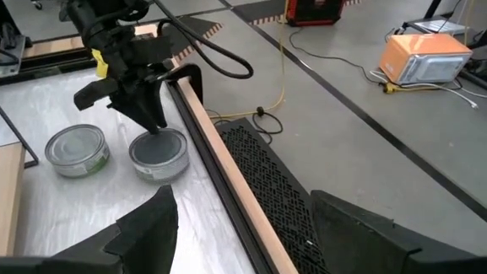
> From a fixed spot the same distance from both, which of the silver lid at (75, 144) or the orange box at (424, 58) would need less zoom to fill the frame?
The orange box.
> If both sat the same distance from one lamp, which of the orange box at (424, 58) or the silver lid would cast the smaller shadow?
The silver lid.
